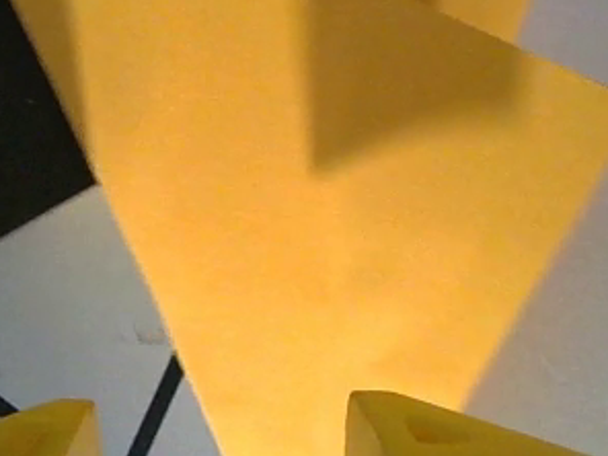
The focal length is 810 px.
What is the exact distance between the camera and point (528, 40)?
0.137m

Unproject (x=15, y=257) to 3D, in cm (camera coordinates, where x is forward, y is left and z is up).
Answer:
(16.8, 6.1, -0.7)

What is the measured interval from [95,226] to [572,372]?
91mm

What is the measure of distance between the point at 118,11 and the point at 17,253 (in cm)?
8.5

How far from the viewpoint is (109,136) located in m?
0.102

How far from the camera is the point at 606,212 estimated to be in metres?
0.132

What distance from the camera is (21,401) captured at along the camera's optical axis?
165 mm

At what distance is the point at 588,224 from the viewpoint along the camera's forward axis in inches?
5.22

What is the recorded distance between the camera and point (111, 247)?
161 mm

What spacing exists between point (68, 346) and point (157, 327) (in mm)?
20

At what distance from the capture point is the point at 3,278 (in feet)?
0.554

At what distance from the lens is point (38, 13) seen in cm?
9.6

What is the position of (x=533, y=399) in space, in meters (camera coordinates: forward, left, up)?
(0.133, -0.035, -0.026)

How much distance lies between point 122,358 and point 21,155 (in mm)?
69

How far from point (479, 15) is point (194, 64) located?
5.9 centimetres

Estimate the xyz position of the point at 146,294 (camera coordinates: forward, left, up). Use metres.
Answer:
(0.157, 0.031, -0.013)

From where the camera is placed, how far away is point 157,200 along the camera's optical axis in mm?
105
